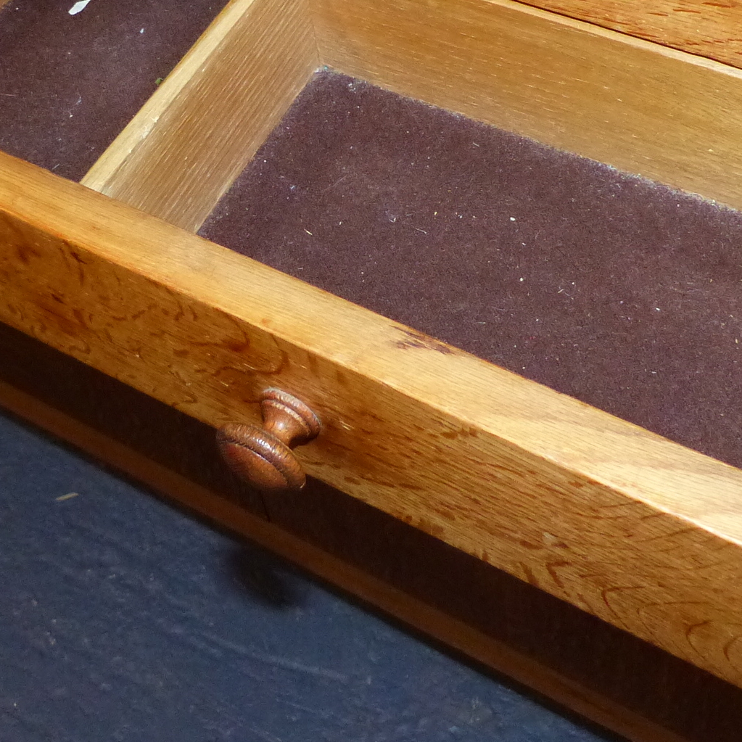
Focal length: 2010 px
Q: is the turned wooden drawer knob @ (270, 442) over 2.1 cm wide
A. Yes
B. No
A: A. Yes
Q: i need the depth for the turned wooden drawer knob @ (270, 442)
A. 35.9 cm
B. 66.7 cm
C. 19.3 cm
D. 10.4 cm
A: B. 66.7 cm
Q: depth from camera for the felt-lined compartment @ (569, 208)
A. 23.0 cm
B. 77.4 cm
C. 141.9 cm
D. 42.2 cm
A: B. 77.4 cm
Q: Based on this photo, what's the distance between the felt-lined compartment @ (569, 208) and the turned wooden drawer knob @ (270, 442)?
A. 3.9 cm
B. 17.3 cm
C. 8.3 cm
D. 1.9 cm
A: B. 17.3 cm
